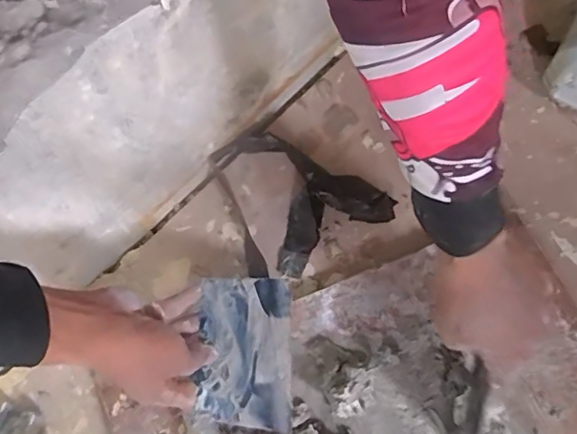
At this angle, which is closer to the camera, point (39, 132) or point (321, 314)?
point (39, 132)

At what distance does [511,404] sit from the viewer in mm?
532

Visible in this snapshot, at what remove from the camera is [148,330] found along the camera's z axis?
0.404 meters

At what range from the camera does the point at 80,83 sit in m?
0.413

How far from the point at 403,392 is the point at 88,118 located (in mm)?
393

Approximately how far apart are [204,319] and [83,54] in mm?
251

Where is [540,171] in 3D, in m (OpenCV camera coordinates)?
(0.296, -0.053, 0.627)

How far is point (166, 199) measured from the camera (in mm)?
621

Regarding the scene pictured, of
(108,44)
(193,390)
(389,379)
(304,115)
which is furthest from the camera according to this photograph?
(304,115)

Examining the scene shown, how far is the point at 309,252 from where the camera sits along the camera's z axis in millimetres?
605

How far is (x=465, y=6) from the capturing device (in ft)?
0.856

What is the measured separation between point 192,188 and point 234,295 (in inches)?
7.10

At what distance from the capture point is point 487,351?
0.403m

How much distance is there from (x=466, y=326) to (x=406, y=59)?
21.1 centimetres

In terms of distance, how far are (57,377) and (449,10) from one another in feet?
1.753

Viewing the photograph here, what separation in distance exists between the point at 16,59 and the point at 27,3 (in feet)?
0.164

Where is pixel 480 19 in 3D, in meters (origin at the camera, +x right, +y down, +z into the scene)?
(0.096, -0.098, 0.266)

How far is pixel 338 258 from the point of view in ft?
1.983

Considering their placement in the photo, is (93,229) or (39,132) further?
(93,229)

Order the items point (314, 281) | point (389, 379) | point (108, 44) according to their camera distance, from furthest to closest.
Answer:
point (314, 281) → point (389, 379) → point (108, 44)

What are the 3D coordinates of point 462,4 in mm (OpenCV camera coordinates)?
(85, -104, 261)

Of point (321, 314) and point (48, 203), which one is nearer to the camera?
point (48, 203)

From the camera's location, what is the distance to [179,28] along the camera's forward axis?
449 millimetres
